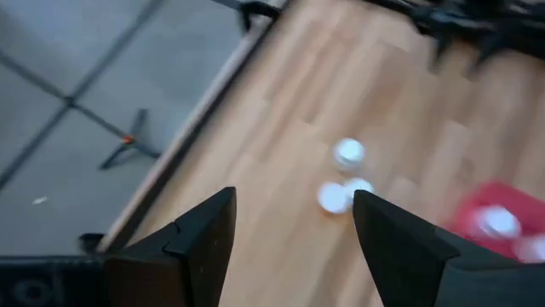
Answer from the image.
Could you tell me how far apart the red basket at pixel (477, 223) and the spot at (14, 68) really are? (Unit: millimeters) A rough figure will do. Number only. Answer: 2450
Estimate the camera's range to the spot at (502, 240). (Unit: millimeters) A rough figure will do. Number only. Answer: 432
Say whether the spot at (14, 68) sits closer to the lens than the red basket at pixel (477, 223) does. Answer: no
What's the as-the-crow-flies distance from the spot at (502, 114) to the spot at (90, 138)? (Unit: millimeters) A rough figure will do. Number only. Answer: 1793
